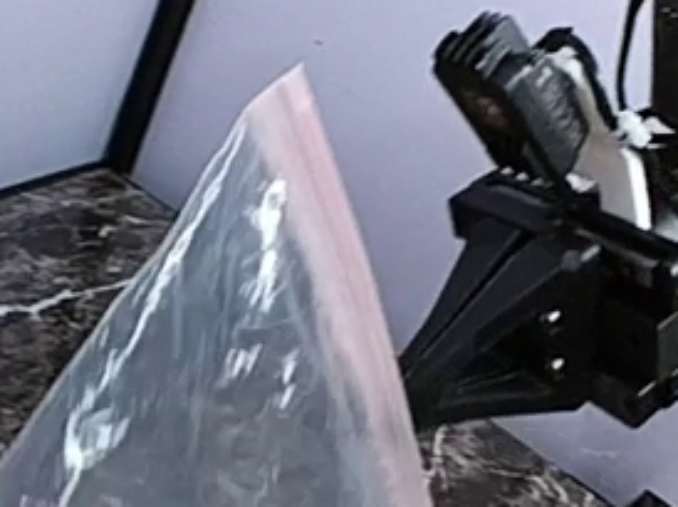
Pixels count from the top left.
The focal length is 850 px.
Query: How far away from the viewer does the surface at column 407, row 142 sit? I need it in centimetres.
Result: Along the camera's viewing axis, the surface at column 407, row 142 is 88.6 cm out.
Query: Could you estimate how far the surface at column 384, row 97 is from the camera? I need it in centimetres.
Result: The estimated depth of the surface at column 384, row 97 from the camera is 88.5 cm.
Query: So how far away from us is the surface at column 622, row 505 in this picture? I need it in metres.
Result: Along the camera's viewing axis, the surface at column 622, row 505 is 0.882 m out.
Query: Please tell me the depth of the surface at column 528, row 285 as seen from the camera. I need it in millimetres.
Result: Relative to the camera, the surface at column 528, row 285 sits at a depth of 276 mm.
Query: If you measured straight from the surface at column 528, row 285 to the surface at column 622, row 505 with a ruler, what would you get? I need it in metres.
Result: The distance from the surface at column 528, row 285 to the surface at column 622, row 505 is 0.708 m.
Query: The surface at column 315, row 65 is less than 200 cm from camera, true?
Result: Yes.
